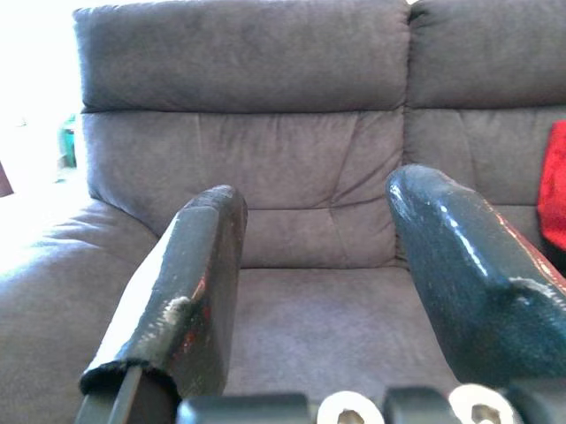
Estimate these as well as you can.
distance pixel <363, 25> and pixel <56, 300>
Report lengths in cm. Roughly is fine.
Best guess: 66 centimeters.
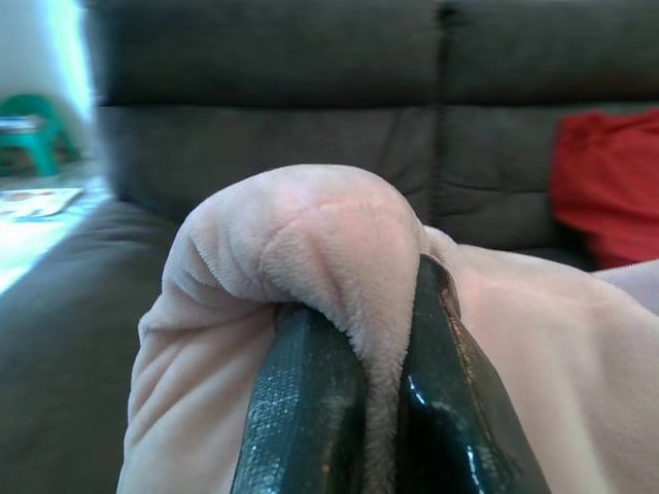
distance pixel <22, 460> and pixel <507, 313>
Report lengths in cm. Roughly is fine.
Best guess: 41 centimeters.
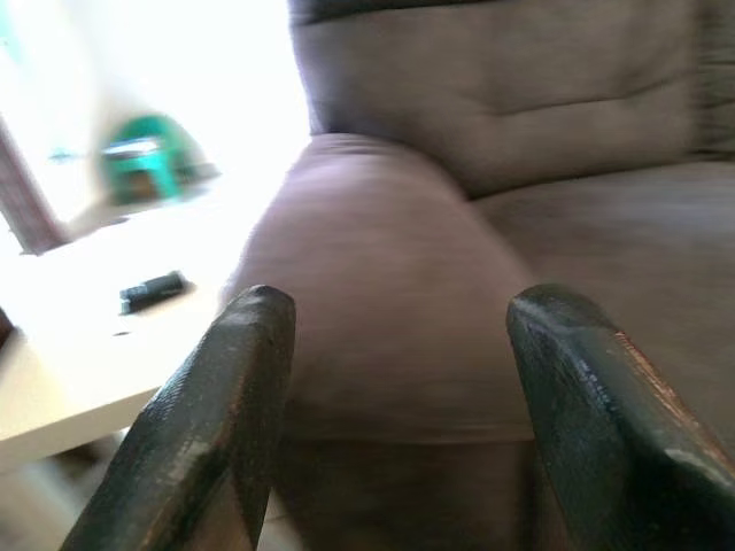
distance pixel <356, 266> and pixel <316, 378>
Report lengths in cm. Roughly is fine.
Best guess: 8 centimeters.
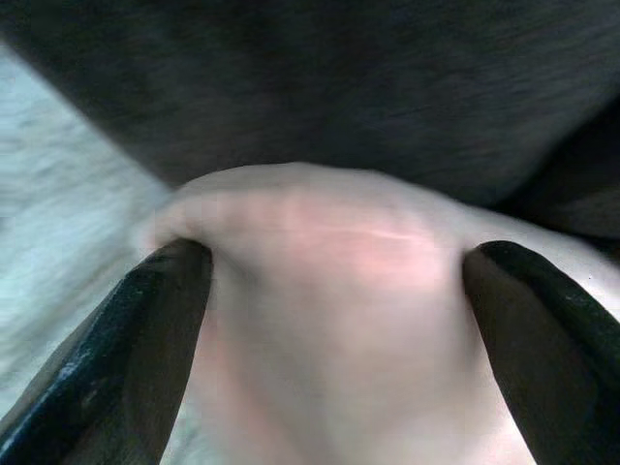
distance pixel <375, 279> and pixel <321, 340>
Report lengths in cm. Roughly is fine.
Best guess: 2 centimeters.
